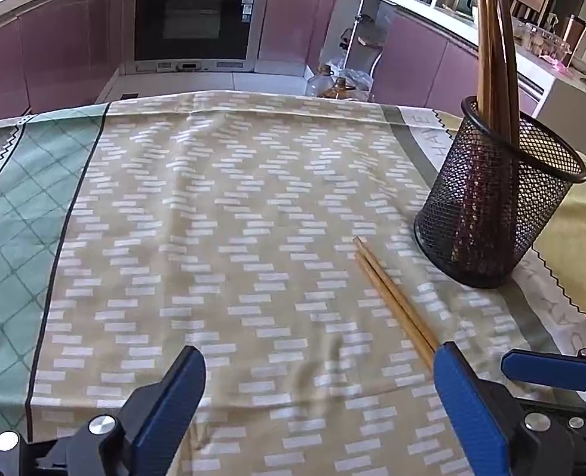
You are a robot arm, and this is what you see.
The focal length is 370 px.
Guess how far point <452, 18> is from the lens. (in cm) 86.6
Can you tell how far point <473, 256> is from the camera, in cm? 21.0
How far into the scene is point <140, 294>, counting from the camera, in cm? 17.8
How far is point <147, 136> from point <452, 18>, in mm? 999
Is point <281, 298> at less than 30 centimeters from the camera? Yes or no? Yes
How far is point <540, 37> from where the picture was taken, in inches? 29.5
